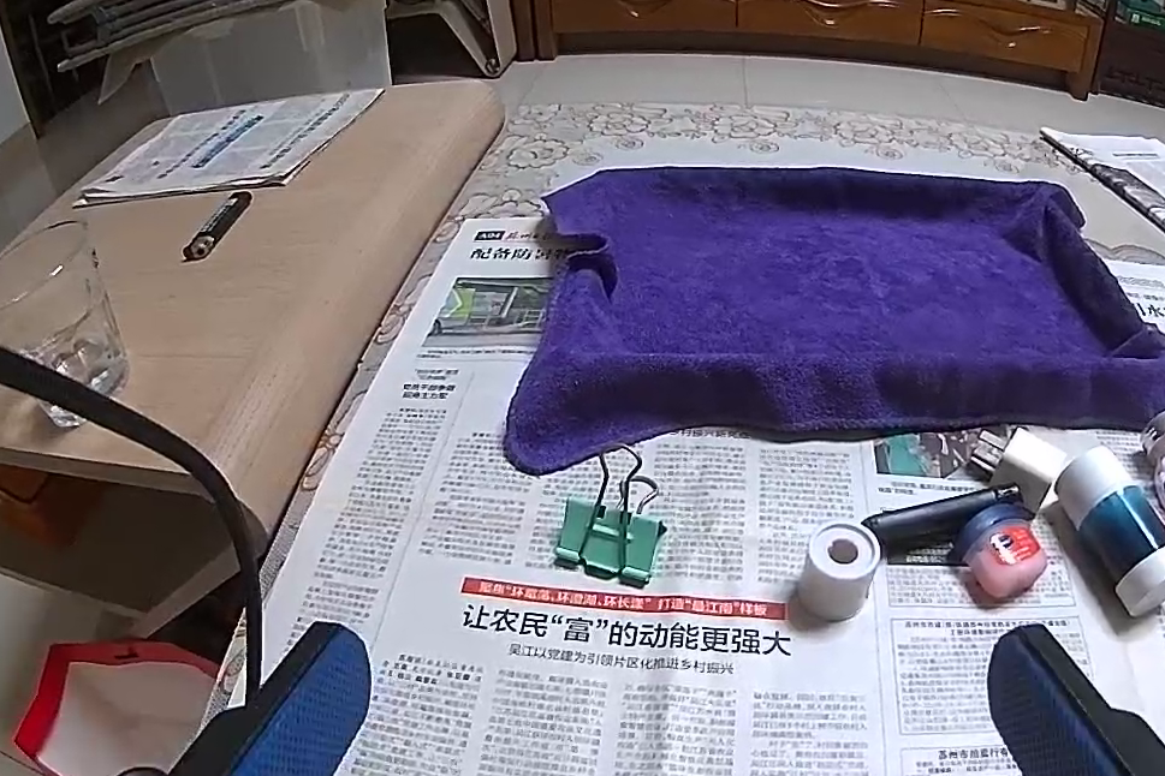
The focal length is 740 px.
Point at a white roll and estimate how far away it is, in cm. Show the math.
Location: (843, 557)
Edges: (822, 620), (854, 523)
Size in the image = sqrt((854 - 822)**2 + (620 - 523)**2) = 102 px
Physical size ~ 4.1 cm
Distance = focal length * physical size / size in the image = 740 * 4.1 / 102 = 29.7 cm
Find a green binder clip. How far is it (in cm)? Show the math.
Location: (616, 547)
Edges: (566, 500), (664, 525)
Size in the image = sqrt((664 - 566)**2 + (525 - 500)**2) = 101 px
Physical size ~ 4.5 cm
Distance = focal length * physical size / size in the image = 740 * 4.5 / 101 = 33.0 cm
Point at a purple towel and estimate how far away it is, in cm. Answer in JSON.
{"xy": [789, 303], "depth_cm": 42.9}
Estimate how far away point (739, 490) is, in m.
0.33
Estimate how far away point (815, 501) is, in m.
0.33
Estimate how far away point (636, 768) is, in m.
0.24
